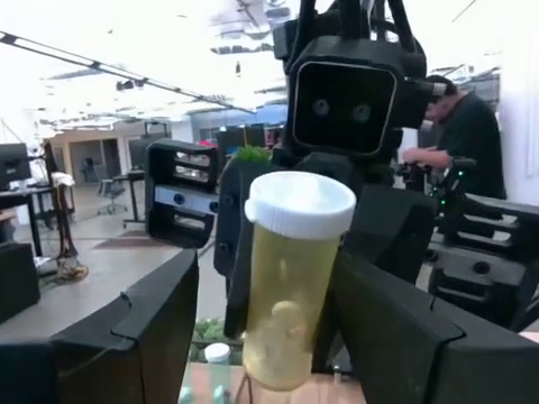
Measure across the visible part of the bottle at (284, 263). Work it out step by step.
Physical size ≈ 6.1 cm
Opposite edges: (254, 378), (309, 173)
Size in pixels = √((309 − 254)² + (378 − 173)²) = 212 px
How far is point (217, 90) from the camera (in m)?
5.31
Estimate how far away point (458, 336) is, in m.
0.06
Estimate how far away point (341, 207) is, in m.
0.08
